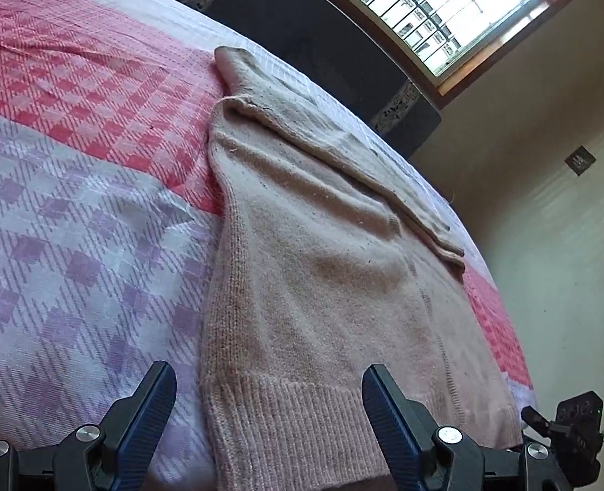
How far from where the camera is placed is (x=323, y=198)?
0.949 ft

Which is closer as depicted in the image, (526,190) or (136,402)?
(136,402)

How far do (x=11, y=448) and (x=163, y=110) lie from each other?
0.236 metres

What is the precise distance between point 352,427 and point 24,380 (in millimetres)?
153

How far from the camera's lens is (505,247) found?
1.823 meters

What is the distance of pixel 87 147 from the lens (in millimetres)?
150

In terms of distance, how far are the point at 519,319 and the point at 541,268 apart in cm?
33.0

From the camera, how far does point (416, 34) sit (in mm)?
1621

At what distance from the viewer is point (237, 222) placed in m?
0.177

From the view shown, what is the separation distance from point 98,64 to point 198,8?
1219mm

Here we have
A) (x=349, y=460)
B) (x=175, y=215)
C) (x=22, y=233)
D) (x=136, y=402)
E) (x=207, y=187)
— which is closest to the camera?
(x=136, y=402)

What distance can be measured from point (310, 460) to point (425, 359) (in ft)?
0.533

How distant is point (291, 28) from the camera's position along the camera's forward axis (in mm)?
1188

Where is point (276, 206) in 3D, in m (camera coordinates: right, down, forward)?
(-0.017, -0.027, 0.223)

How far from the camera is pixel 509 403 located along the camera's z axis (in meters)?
0.339

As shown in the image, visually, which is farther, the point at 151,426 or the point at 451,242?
the point at 451,242

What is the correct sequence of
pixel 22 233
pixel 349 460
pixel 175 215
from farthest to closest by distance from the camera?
1. pixel 175 215
2. pixel 349 460
3. pixel 22 233

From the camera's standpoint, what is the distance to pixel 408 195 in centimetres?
51.5

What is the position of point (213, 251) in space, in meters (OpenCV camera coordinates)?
(-0.046, 0.003, 0.171)

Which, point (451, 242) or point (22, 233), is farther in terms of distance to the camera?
point (451, 242)

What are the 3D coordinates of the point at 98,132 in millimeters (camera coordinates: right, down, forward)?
(-117, -70, 162)

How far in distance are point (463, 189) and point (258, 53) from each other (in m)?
1.994

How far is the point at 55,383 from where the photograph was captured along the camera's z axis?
7.9 centimetres
